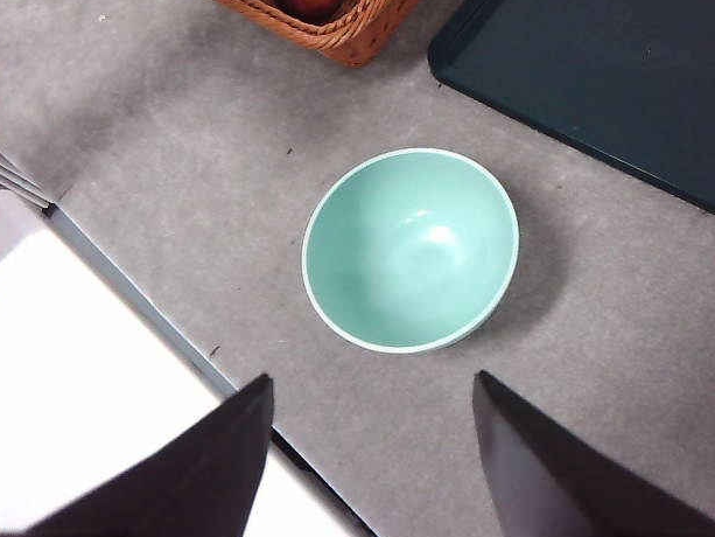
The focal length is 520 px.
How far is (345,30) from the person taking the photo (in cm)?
34.6

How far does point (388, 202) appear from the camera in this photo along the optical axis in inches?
12.79

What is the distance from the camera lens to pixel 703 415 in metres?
0.260

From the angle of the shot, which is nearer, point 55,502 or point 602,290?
point 602,290

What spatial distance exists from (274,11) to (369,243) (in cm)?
18.2

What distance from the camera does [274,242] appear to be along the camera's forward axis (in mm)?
378

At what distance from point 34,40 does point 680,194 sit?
2.051 feet

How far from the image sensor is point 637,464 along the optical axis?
262mm

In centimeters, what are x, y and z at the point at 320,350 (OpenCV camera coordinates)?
(-2.4, 5.3, 33.9)

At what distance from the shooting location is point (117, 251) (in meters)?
0.422

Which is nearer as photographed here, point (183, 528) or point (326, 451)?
point (183, 528)

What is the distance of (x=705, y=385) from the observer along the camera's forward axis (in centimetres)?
26.4

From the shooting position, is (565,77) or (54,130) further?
(54,130)

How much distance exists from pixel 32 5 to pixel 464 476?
661 mm

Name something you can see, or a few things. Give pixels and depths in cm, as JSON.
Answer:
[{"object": "bowl", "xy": [411, 249], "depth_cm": 33.6}]

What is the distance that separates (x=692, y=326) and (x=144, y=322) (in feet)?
1.155

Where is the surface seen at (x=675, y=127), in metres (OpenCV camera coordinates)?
(0.190, -0.084, 0.310)

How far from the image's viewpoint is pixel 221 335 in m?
0.365
